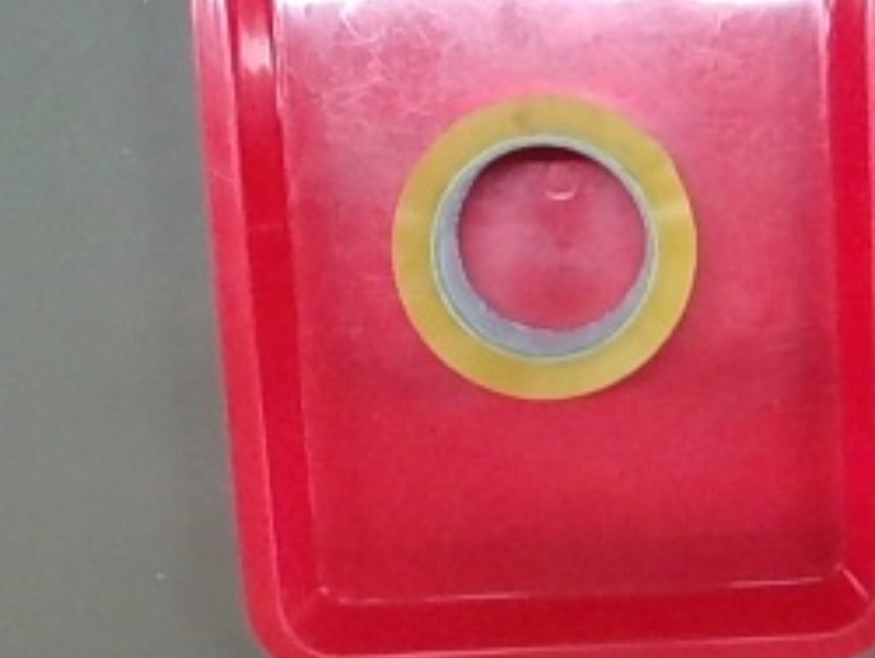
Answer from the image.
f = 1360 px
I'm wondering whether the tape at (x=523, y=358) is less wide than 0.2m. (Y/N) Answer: Y
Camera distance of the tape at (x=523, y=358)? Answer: 501mm.
